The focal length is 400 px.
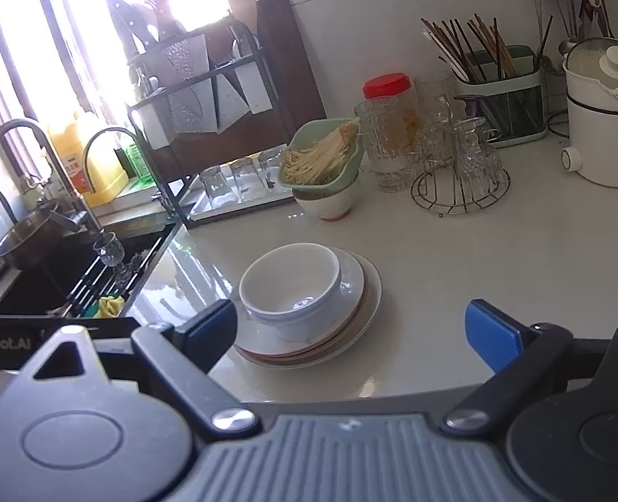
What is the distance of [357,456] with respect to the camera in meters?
0.051

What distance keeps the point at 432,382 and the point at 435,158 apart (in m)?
0.396

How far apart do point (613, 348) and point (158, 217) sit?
0.998 metres

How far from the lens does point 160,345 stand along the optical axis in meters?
0.084

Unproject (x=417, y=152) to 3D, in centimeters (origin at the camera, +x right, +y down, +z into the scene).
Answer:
(18.0, -16.4, 63.0)

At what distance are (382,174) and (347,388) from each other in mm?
398

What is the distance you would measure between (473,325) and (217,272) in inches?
23.34

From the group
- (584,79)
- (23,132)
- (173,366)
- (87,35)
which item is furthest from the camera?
(23,132)

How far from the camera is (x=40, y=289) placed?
3.603 feet

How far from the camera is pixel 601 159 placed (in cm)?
46.7

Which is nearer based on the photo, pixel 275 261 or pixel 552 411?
pixel 552 411

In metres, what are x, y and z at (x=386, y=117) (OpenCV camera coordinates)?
(0.130, -0.227, 0.643)

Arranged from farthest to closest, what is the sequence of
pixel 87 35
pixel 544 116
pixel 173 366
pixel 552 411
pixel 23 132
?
pixel 23 132, pixel 87 35, pixel 544 116, pixel 173 366, pixel 552 411

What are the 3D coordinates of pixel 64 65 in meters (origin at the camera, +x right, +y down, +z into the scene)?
(-0.746, -0.514, 0.920)

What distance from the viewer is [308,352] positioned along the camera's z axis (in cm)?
40.8

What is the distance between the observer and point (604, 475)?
0.121 feet

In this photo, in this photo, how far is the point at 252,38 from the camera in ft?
1.923

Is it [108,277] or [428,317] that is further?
[108,277]

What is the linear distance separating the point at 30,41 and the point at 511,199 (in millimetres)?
1394

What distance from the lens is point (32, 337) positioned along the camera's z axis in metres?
0.136

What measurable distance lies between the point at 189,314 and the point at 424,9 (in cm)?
69.4

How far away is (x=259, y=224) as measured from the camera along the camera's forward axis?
0.754 m

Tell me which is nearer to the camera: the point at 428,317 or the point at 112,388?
the point at 112,388
